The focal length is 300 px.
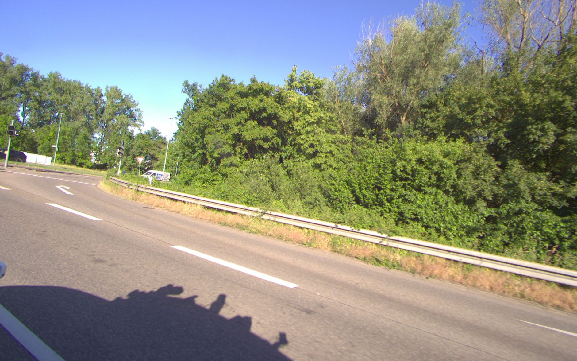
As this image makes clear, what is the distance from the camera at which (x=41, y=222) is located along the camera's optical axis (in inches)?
271

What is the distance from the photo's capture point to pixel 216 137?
23.4m

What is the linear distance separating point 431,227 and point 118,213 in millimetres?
11022

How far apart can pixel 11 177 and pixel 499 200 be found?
947 inches

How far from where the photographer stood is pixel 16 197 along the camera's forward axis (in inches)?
393

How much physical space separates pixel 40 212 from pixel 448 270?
10.6 meters

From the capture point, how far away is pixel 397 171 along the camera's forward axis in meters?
12.1

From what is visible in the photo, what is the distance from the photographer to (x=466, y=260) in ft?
23.4

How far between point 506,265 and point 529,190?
13.7 feet

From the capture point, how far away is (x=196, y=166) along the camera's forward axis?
28620 millimetres

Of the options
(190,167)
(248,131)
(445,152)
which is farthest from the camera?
(190,167)

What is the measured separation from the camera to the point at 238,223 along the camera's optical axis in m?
10.6

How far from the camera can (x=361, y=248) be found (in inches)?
333

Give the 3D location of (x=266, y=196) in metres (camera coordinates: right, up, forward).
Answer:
(-1.18, -0.78, 15.98)

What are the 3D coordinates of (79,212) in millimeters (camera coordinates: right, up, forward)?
(-6101, -911, 8861)

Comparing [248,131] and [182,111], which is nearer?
[248,131]

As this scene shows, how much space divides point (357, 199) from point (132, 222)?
327 inches

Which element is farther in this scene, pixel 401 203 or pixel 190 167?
pixel 190 167

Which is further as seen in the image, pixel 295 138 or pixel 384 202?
pixel 295 138

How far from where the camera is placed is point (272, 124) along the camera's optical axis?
88.2ft

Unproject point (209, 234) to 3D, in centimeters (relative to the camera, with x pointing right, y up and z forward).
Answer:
(-230, -152, 886)

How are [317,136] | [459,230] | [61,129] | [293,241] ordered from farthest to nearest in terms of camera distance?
1. [61,129]
2. [317,136]
3. [459,230]
4. [293,241]

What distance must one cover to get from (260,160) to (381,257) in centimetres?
1805
